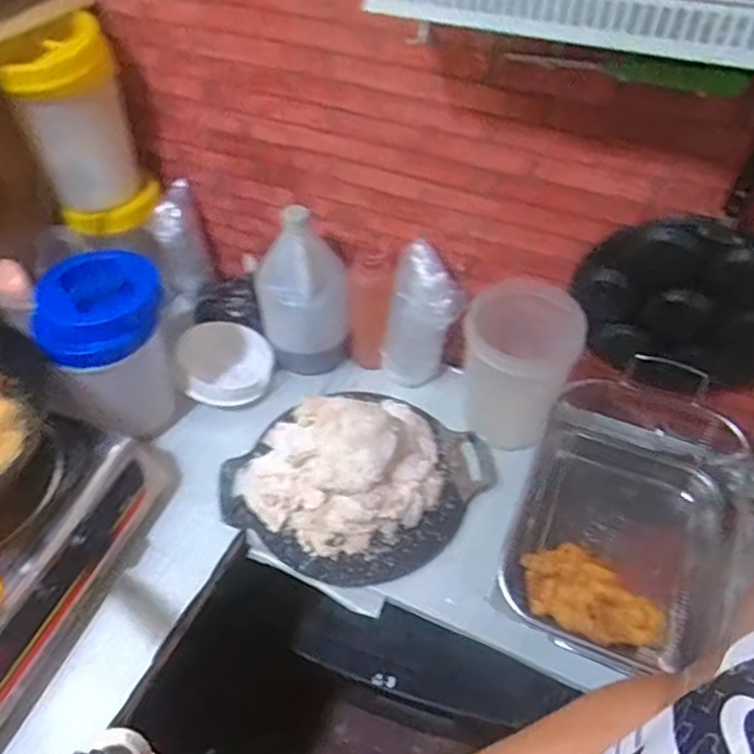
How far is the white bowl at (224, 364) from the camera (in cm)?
108.0
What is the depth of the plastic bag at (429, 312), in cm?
100.0
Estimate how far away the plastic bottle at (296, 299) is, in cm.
101.4
